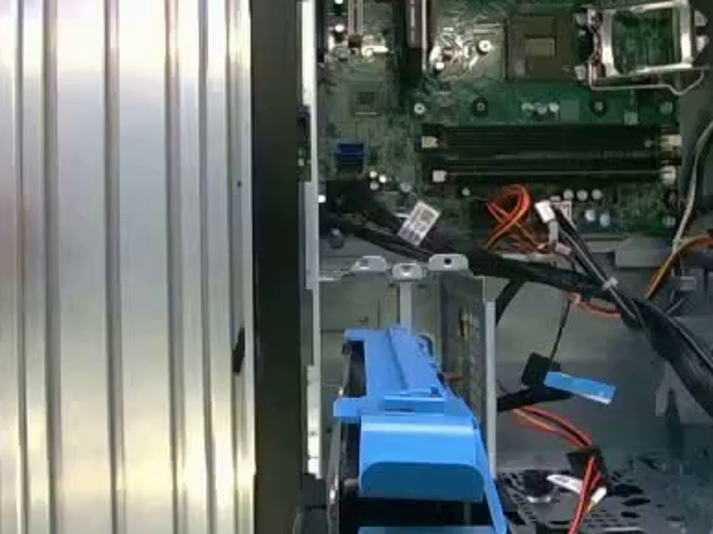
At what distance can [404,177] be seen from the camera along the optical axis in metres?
0.45

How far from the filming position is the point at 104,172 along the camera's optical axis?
0.47 m

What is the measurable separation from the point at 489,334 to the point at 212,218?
0.715ft

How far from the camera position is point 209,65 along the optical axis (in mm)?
468

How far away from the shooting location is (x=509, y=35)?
45.1cm

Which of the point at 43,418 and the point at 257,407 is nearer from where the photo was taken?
the point at 257,407

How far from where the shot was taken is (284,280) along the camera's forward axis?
0.974 ft

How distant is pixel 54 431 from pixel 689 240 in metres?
0.42

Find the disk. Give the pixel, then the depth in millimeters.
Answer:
(411, 466), 107 millimeters

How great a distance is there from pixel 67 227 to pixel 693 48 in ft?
1.32

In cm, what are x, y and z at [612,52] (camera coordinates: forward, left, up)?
(45.2, -16.1, 13.5)

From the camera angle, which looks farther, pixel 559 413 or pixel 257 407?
pixel 559 413

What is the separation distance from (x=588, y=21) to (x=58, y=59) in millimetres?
339

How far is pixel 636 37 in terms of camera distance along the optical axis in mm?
454

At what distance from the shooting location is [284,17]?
294 millimetres

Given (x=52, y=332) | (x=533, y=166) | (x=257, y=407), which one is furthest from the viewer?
(x=52, y=332)

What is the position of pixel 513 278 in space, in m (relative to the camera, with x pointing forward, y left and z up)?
(0.401, -0.085, -0.006)

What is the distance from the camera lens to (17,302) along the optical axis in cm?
46.8
